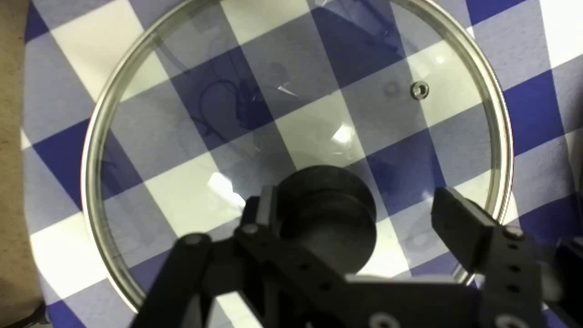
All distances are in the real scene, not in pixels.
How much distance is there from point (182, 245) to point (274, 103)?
10.5 cm

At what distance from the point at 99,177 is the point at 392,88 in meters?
0.174

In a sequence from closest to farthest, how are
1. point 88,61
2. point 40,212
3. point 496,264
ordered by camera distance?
point 496,264 → point 88,61 → point 40,212

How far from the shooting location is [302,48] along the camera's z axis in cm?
18.3

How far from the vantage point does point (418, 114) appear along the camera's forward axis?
7.85 inches

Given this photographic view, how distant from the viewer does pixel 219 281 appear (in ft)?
0.365

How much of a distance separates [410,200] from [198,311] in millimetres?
162

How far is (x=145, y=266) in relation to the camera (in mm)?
212

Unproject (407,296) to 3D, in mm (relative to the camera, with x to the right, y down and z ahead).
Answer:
(31, 36, 91)

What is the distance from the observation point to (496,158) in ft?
0.688

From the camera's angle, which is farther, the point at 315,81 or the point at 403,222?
the point at 403,222

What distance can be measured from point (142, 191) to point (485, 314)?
0.592 feet

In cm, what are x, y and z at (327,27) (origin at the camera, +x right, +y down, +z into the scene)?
(1.9, -7.5, 18.1)

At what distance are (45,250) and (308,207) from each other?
16.5 centimetres

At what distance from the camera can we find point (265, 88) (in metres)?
0.187

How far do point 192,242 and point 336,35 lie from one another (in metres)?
0.134

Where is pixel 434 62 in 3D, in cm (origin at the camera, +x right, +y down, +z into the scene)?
(8.1, -5.9, 19.2)

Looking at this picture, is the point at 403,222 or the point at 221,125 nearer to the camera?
the point at 221,125

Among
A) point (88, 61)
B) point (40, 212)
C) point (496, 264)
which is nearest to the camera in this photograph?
point (496, 264)

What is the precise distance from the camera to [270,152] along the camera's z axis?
19.7cm

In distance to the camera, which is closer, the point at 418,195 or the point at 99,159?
the point at 99,159

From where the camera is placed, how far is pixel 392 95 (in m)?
0.195

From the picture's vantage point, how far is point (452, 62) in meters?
0.193
